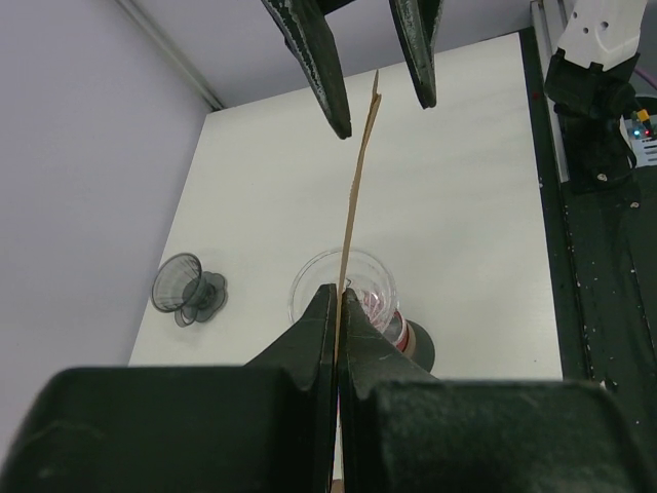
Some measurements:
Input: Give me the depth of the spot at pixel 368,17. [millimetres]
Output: 776 mm
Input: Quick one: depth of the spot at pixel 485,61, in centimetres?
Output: 71.0 cm
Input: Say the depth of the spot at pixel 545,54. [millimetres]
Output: 659 mm
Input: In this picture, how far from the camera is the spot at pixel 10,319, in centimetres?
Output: 57.8 cm
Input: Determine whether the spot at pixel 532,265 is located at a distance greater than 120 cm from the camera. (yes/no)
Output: No
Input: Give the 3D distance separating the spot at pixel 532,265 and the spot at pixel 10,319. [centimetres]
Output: 73.8 cm
